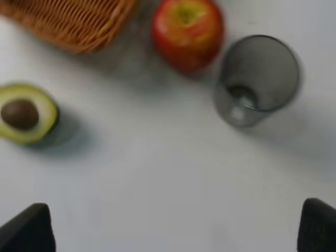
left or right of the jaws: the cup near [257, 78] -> right
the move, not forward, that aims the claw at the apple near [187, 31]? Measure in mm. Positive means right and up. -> [+17, +42]
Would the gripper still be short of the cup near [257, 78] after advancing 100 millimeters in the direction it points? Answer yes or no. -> yes
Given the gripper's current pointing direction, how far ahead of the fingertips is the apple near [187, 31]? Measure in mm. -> 228
